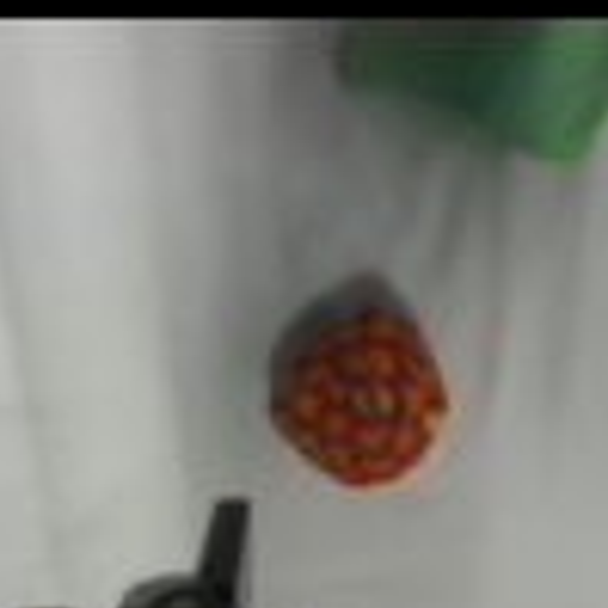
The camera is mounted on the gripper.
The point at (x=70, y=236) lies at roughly 30 cm from the camera.
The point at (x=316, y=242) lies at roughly 30 cm from the camera.
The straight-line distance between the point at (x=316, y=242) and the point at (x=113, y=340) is 9 cm.
